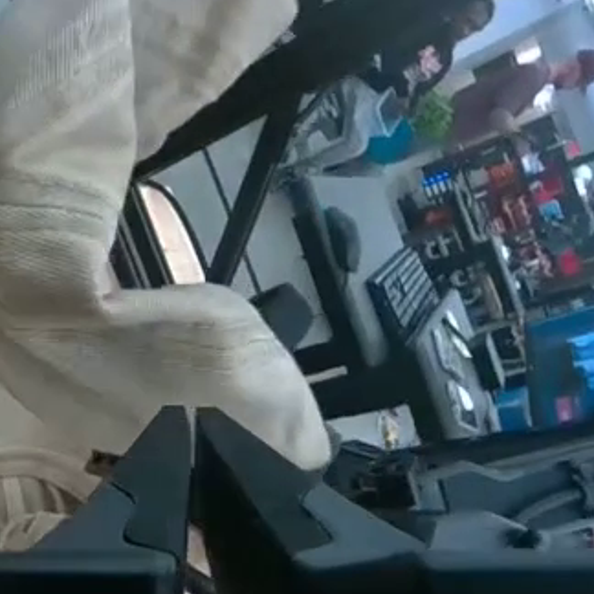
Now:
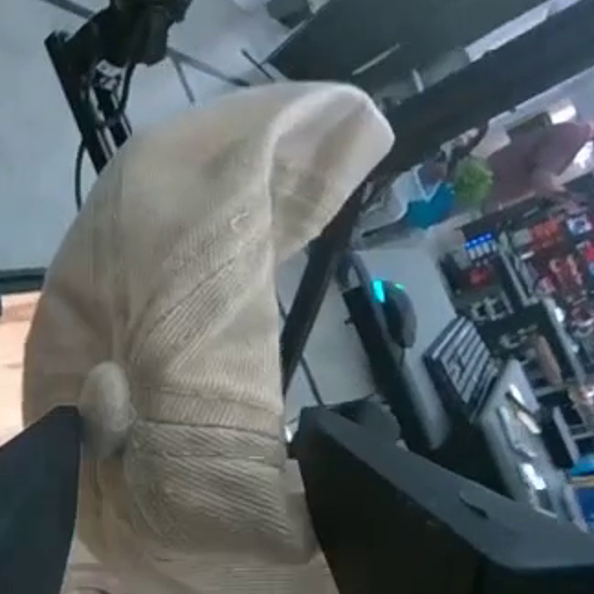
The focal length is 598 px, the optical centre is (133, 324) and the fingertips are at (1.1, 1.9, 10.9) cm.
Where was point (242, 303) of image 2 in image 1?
[90, 112]
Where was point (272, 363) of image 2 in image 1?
[118, 170]
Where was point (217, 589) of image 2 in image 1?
[59, 357]
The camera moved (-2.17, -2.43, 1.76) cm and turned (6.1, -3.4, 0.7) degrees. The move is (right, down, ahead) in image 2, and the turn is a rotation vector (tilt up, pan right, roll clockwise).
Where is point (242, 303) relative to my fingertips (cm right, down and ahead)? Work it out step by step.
Match in image 1: (90, 112)
Lens distortion: small
With the camera's turn undone = (90, 112) rotated by (-6.1, 3.4, -0.7) degrees = (124, 182)
Shift in y = 182 - 303 = -121 px
Pixels from centre = 182 - 324 = -142 px
Depth = (focal length * move down - pixels from centre * move ahead) / shift = (598 * (-2.43) - (-142) * 1.76) / (-121) = (-1453.14 - (-249.92)) / (-121) = -1203.22 / (-121) = 9.9 cm
Right of the camera = (x - centre x) * depth / focal length = (242 - 133) * 9.9 / 598 = 1.8 cm
Down from the camera = (y - centre y) * depth / focal length = (303 - 324) * 9.9 / 598 = -0.3 cm
From the fingertips = (right, down, depth) - fingertips = (1.8, -0.3, 9.9) - (1.1, 1.9, 10.9) = (0.7, -2.2, -1.0) cm
If I closed now, would that point be between the fingertips? no
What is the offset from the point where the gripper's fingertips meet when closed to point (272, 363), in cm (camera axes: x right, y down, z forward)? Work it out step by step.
Match in image 1: (118, 170)
Lens distortion: small
With the camera's turn undone = (118, 170) rotated by (-6.1, 3.4, -0.7) degrees = (152, 236)
Shift in y = 236 - 363 = -127 px
Pixels from centre = 236 - 324 = -88 px
Depth = (focal length * move down - pixels from centre * move ahead) / shift = (598 * (-2.43) - (-88) * 1.76) / (-127) = (-1453.14 - (-154.88)) / (-127) = -1298.26 / (-127) = 10.2 cm
Right of the camera = (x - centre x) * depth / focal length = (272 - 133) * 10.2 / 598 = 2.4 cm
Down from the camera = (y - centre y) * depth / focal length = (363 - 324) * 10.2 / 598 = 0.7 cm
From the fingertips = (right, down, depth) - fingertips = (2.4, 0.7, 10.2) - (1.1, 1.9, 10.9) = (1.3, -1.2, -0.7) cm
If I closed now, would that point be between the fingertips? maybe
